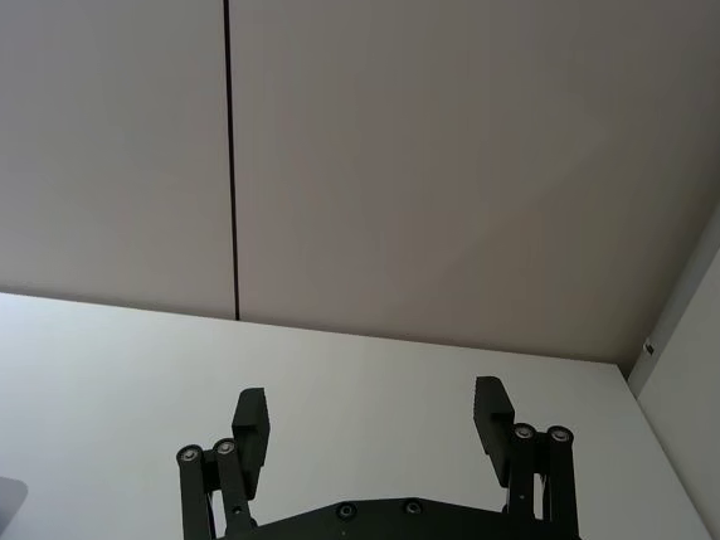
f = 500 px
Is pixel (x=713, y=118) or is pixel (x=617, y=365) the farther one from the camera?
Pixel (x=617, y=365)
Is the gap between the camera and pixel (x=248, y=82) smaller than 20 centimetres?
No
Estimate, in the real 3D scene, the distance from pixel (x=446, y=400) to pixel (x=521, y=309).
13.2 centimetres
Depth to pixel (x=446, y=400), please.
47.9 centimetres
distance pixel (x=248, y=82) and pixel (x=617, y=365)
48.6 centimetres
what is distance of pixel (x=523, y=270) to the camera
50.1 centimetres
